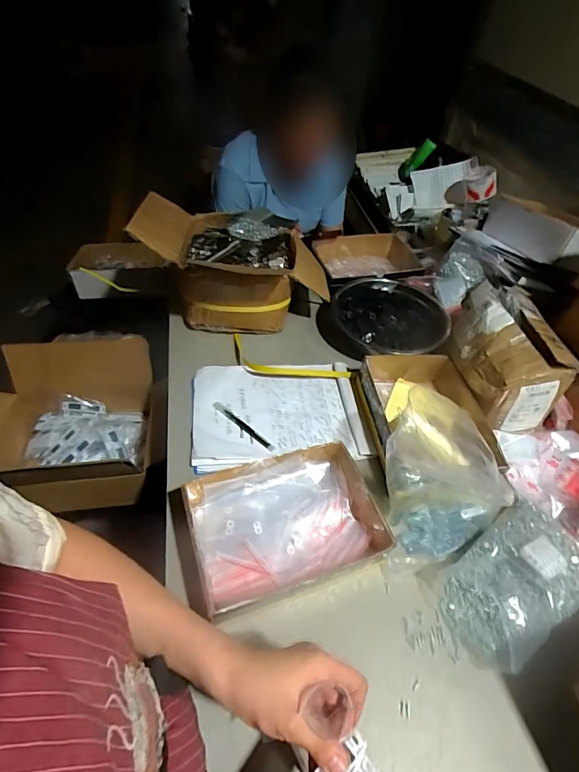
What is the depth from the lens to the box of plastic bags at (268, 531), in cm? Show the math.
Edges: (179, 561), (373, 498)
True size across the view ≈ 28.7 cm
Apparent size = √((373 - 179)² + (561 - 498)²) = 204 px
Focal length ≈ 400 px
Depth = focal length × true size / apparent size = 400 × 28.7 / 204 = 56.3 cm
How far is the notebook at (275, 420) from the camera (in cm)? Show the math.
Edges: (191, 421), (357, 405)
True size across the view ≈ 30.1 cm
Apparent size = √((357 - 191)² + (421 - 405)²) = 167 px
Depth = focal length × true size / apparent size = 400 × 30.1 / 167 = 72.1 cm
